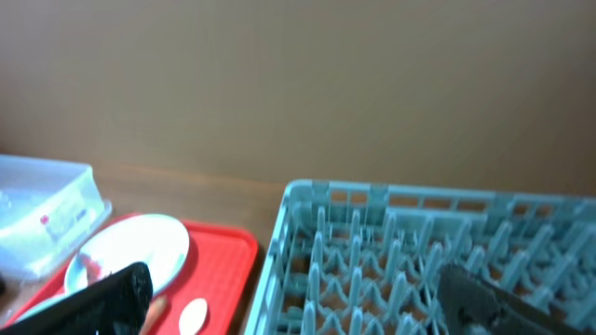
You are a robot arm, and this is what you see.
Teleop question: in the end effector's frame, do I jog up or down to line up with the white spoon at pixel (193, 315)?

The gripper should go down.

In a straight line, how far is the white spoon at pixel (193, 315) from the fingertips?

384 mm away.

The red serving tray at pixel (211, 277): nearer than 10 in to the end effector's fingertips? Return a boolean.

false

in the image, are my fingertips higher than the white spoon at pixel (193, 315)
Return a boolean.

True.

